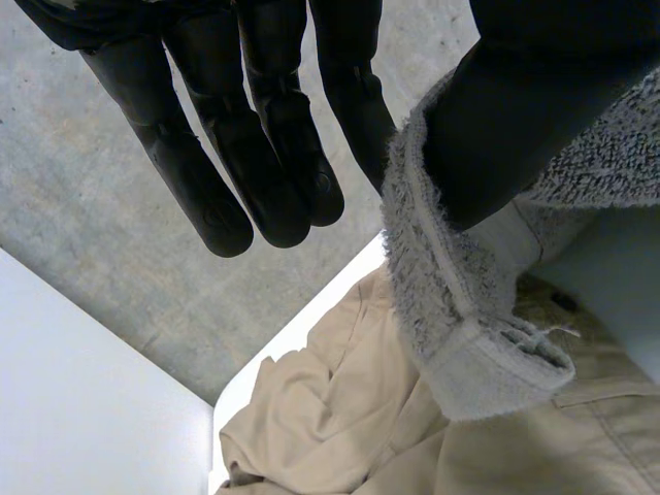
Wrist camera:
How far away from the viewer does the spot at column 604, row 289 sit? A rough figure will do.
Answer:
The camera is 28 cm from the spot at column 604, row 289.
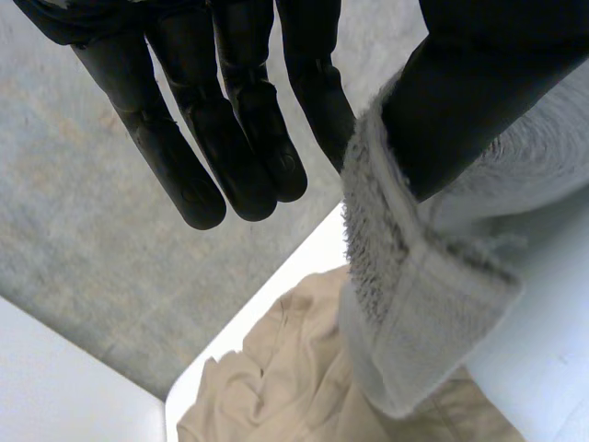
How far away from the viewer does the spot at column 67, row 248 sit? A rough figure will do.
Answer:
The camera is 60 cm from the spot at column 67, row 248.
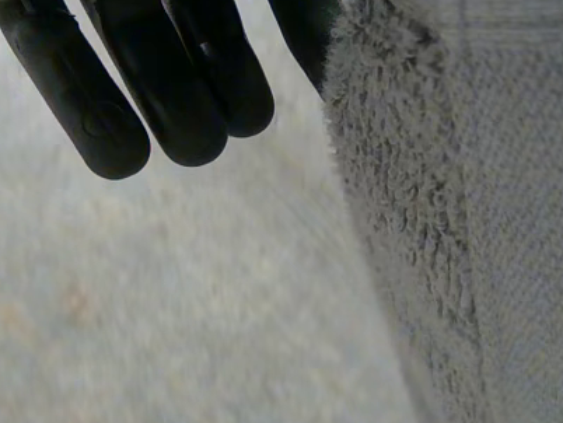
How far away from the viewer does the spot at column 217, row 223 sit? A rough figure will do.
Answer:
The camera is 61 cm from the spot at column 217, row 223.
